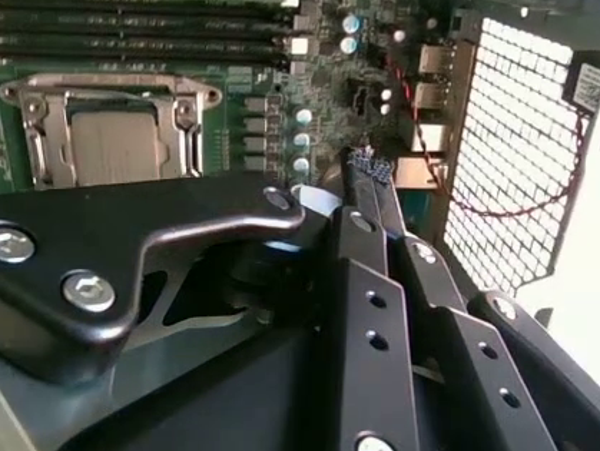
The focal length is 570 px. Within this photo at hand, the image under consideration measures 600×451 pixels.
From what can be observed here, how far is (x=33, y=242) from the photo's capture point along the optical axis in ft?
0.258

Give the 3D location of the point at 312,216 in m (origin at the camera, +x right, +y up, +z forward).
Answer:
(0.003, 0.002, 0.128)

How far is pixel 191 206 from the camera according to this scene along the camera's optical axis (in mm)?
103

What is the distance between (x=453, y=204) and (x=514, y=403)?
0.206 meters

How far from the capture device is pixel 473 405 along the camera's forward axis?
8.1 centimetres

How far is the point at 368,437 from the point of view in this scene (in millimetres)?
66

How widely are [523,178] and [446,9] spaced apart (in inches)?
4.02

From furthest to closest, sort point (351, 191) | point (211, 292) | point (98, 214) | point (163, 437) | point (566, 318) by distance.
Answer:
point (566, 318) > point (351, 191) > point (211, 292) > point (98, 214) > point (163, 437)

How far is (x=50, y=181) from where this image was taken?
0.929 feet

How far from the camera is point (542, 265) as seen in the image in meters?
0.202

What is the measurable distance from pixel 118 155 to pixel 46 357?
0.727 ft

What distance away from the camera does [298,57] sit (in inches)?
10.80

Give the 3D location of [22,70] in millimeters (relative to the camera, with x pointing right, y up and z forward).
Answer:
(-128, 72, 262)

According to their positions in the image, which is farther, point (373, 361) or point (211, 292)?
point (211, 292)

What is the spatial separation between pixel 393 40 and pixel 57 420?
0.246 metres

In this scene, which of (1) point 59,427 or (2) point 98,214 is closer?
(1) point 59,427

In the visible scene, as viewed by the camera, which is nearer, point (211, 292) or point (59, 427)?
point (59, 427)

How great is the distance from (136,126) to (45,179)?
0.055 metres

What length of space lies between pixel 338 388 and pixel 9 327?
42 mm

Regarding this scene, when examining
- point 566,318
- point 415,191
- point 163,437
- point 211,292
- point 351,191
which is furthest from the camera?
point 415,191

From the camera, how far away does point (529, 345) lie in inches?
4.20

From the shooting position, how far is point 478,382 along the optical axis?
8.4 centimetres

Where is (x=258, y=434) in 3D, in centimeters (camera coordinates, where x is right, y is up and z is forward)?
(-0.5, -2.6, 7.0)
